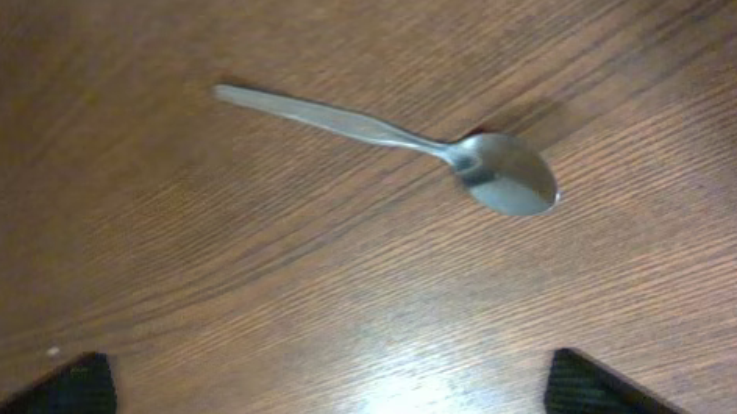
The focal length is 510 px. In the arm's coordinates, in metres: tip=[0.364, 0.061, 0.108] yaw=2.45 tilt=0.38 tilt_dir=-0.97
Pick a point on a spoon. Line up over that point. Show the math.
Spoon: at (505, 172)
Going straight down, the gripper lands at: (440, 188)
Gap right in the image: about 0.023 m
Gap up in the image: about 0.011 m
Image right, in the arm's axes = (cos(yaw), sin(yaw)) = (cos(2.45), sin(2.45)) = (-0.770, 0.638)
Image up, in the arm's axes = (-sin(yaw), cos(yaw)) = (-0.638, -0.770)
Move = gap right * image right + gap up * image up = 0.023 * (-0.770, 0.638) + 0.011 * (-0.638, -0.770) = (-0.025, 0.006) m
Goal = tip + move = (0.364, 0.061) + (-0.025, 0.006) = (0.339, 0.067) m
Distance to move = sqrt((-0.025)^2 + 0.006^2) = 0.026 m
Lined up before moving (within 0.02 m)? 0.026 >= 0.02, so no
